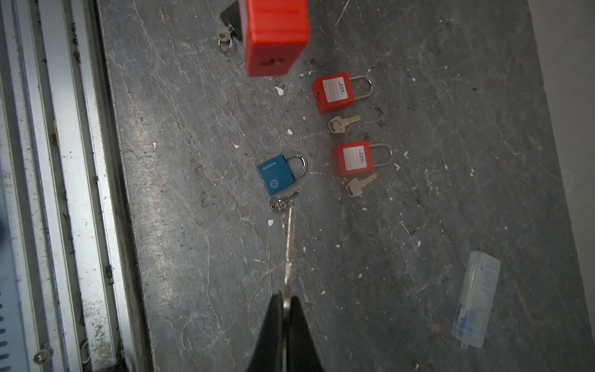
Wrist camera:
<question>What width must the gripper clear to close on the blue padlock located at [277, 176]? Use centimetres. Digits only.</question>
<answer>3.7</answer>
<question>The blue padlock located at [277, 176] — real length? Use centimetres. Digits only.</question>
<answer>6.3</answer>
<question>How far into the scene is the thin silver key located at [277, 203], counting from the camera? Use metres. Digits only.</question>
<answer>0.266</answer>
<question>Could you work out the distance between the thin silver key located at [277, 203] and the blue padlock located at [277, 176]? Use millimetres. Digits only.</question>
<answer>34</answer>
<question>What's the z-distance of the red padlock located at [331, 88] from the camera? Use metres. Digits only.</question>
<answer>0.271</answer>
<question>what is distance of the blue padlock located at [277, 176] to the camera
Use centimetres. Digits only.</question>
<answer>25.4</answer>
